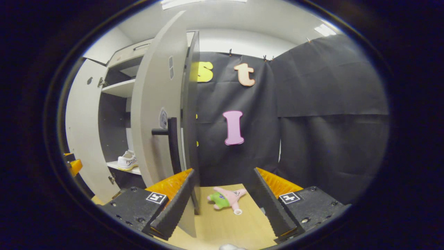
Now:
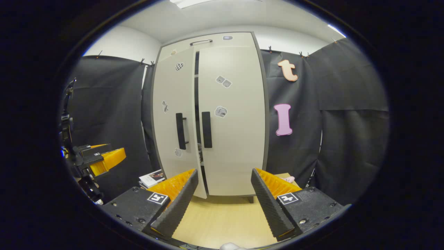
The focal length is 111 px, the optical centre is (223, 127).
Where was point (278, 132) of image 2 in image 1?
[227, 142]
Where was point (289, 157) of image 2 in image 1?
[243, 167]
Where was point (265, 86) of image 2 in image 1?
[183, 90]
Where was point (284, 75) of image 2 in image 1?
[240, 80]
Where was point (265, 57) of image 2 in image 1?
[222, 61]
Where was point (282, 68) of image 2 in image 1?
[238, 72]
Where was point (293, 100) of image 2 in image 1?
[247, 106]
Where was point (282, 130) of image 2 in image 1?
[232, 138]
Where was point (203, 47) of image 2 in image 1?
[138, 52]
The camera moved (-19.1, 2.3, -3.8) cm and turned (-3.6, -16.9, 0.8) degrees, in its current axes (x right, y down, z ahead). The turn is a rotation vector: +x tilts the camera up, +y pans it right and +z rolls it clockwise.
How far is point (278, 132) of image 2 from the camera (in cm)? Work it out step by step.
In image 1: (227, 142)
Lens distortion: too large to triangulate
Depth by eye: about 92.2 cm
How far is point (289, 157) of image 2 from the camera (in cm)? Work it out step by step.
In image 1: (243, 167)
Lens distortion: too large to triangulate
Depth by eye: about 92.5 cm
